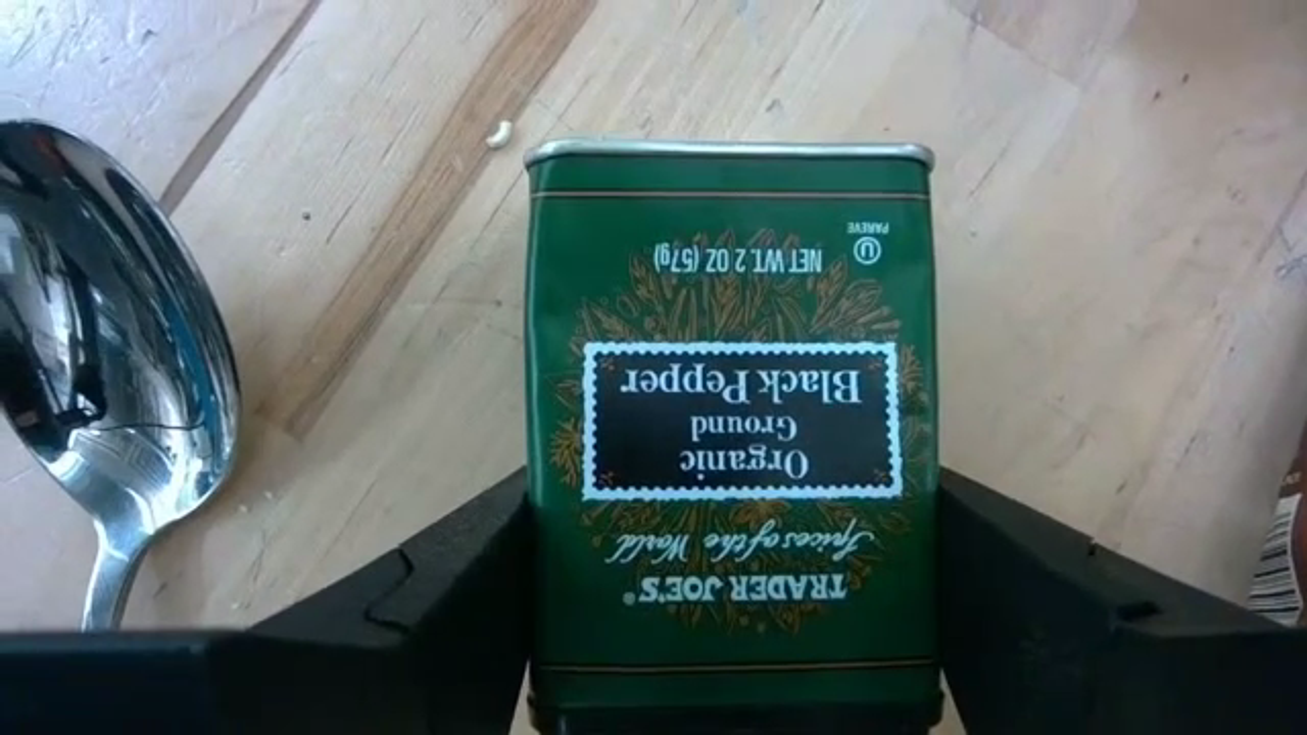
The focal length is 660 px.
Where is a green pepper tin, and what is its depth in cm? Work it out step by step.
Pixel: (730, 411)
Opposite edges: (527, 436), (934, 431)
Size in the image = √((934 − 527)² + (436 − 431)²) = 407 px
True size ≈ 5.3 cm
Depth = focal length × true size / size in the image = 660 × 5.3 / 407 = 8.6 cm
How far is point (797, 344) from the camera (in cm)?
8.7
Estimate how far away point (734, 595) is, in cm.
8.3
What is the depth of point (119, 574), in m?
0.12
